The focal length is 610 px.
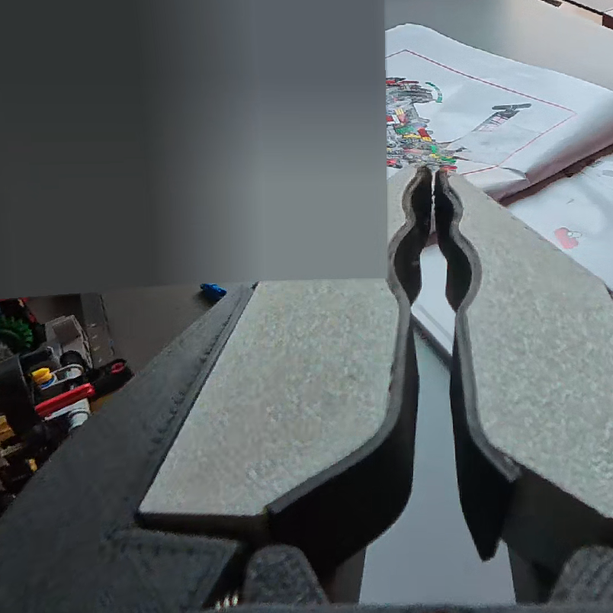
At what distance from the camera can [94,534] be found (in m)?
0.07

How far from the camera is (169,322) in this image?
0.30 meters

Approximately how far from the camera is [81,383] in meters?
0.23

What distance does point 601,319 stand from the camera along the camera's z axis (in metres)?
0.08

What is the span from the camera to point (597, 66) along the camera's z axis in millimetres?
400

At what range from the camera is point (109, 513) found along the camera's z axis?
7.3 cm

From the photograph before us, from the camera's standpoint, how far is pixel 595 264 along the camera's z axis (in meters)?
0.26
